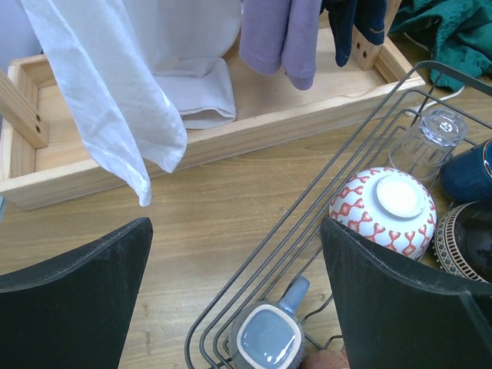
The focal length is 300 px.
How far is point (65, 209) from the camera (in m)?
0.389
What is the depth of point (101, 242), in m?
0.109
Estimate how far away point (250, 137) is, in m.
0.403
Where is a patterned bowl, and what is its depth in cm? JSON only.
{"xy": [381, 203], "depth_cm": 29.9}
